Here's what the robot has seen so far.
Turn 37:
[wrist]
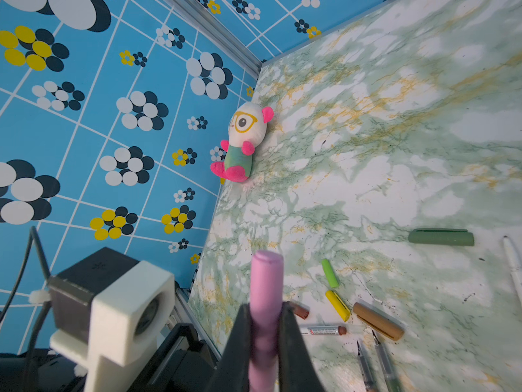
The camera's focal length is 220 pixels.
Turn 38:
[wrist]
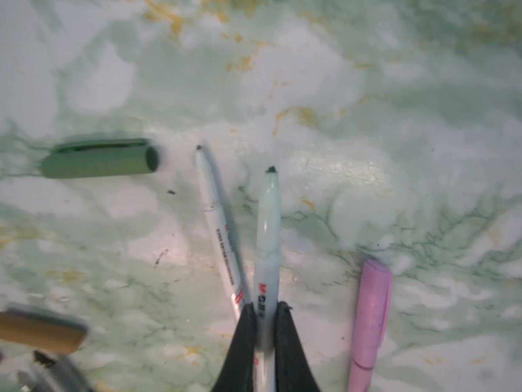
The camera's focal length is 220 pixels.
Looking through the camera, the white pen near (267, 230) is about 0.079 meters away.
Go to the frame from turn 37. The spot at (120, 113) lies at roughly 0.536 meters from the camera.
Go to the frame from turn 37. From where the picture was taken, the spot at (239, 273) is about 0.494 meters away.
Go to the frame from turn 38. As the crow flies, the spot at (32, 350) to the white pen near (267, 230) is 0.194 meters.
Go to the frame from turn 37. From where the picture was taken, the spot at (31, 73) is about 0.435 meters away.
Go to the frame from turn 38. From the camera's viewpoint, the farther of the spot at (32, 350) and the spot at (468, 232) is the spot at (32, 350).
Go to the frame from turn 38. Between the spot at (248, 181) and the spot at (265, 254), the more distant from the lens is the spot at (248, 181).
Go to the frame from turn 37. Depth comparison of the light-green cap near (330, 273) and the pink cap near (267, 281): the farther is the light-green cap.
